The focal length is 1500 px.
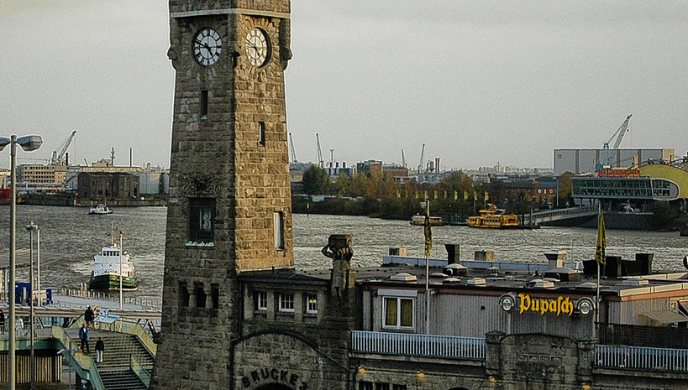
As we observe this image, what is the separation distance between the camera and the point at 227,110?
66535 mm

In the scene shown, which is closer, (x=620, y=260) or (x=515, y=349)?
(x=515, y=349)

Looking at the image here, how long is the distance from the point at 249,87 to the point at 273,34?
9.21ft

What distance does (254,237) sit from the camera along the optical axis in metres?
66.8

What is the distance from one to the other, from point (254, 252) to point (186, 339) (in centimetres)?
501

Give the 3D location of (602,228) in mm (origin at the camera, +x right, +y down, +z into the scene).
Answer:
(12380, 1614, 73035)

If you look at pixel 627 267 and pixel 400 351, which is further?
pixel 627 267

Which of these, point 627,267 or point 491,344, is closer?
point 491,344

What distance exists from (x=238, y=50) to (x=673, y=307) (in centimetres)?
2182

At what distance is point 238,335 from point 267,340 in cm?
171

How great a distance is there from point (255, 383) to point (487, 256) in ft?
57.0

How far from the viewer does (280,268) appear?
6742cm

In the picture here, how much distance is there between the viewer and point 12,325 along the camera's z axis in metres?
40.5

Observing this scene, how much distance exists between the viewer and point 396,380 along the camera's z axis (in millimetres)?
60953

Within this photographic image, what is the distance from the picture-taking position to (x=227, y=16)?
66.4 m

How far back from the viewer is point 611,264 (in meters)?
69.8

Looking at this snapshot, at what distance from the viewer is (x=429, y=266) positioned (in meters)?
69.4

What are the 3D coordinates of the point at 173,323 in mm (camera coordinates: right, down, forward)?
(-7706, 5813, 67252)

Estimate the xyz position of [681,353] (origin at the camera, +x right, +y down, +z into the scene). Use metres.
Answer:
(12.22, 5.77, 55.45)

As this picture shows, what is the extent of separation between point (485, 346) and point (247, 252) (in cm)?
1256

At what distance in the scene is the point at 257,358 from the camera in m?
64.9
